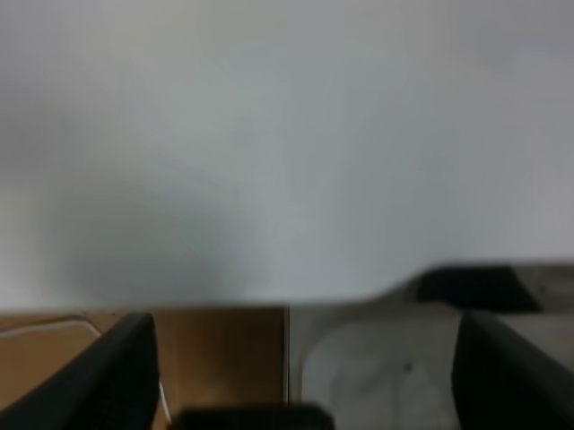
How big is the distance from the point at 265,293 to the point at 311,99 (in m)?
0.107

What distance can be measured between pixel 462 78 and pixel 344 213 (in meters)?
0.090

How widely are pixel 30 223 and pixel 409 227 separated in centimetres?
19.6

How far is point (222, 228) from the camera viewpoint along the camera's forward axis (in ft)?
0.935

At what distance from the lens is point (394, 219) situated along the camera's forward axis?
0.957ft

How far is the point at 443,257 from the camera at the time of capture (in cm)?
30.0

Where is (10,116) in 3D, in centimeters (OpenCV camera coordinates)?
(-13.4, -4.8, 26.2)

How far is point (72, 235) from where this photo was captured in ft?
0.921

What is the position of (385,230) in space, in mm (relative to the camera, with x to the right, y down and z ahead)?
(50, 7, 293)

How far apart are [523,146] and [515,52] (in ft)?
0.157

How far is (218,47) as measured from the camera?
0.859 feet

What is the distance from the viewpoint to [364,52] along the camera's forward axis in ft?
0.879

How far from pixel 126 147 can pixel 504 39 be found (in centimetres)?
19.4

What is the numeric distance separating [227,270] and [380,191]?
0.092m

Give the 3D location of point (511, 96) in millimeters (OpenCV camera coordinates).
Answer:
(112, -62, 279)

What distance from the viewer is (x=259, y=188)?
280mm

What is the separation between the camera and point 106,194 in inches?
10.85

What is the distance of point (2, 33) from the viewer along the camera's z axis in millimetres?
252
